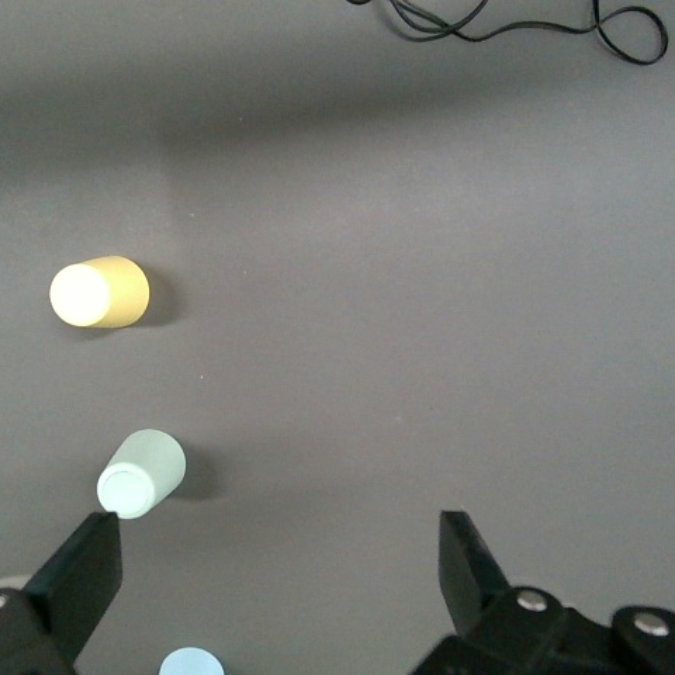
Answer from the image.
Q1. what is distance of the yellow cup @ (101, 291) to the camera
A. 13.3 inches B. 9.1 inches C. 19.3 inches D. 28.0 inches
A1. C

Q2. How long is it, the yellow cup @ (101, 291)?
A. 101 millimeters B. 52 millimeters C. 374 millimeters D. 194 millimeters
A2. A

